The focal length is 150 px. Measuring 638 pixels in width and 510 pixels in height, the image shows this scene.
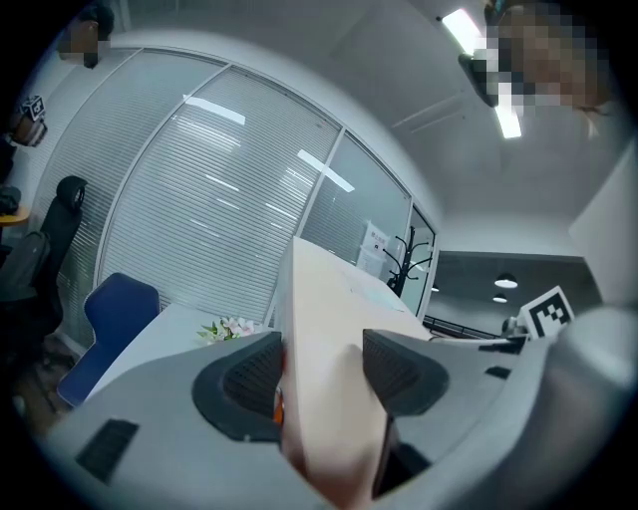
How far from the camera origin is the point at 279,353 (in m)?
0.08

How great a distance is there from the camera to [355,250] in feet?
3.70

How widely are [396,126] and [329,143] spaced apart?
106.1cm

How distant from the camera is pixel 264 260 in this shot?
2.687ft

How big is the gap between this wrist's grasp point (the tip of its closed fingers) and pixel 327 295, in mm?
22

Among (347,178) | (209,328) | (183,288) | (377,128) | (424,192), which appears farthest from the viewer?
(424,192)

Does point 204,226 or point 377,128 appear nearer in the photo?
point 204,226

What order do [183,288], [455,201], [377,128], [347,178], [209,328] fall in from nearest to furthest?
[209,328] → [183,288] → [347,178] → [377,128] → [455,201]

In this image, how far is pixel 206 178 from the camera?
24.96 inches

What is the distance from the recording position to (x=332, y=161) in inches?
39.53

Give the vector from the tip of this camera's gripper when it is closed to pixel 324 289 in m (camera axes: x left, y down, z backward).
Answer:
(0.004, -0.024, -0.013)

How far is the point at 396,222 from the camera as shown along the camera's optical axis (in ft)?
4.51

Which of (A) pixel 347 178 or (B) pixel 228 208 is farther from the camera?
(A) pixel 347 178

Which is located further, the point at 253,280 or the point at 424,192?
the point at 424,192

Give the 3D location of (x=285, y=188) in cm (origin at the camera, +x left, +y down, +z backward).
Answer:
(20.6, -39.8, -85.5)

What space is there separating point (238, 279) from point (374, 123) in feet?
6.12

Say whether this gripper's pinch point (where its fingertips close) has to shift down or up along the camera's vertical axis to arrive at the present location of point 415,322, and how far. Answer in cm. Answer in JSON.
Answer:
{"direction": "down", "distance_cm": 3.1}

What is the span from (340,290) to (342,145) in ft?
4.25

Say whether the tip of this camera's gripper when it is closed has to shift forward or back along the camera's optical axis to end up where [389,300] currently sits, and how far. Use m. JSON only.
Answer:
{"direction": "forward", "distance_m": 0.058}

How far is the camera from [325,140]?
0.97m

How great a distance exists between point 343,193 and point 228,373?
114.9 centimetres

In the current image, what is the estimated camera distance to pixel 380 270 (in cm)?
125.7

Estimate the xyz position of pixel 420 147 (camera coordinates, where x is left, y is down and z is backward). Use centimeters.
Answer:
(-143.2, -152.0, -163.3)

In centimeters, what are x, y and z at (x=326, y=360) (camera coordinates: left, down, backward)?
(-0.4, 6.4, -7.9)

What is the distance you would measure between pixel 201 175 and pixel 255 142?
0.37 metres

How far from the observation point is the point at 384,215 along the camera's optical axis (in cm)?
128.0

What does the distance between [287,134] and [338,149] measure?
40.9cm
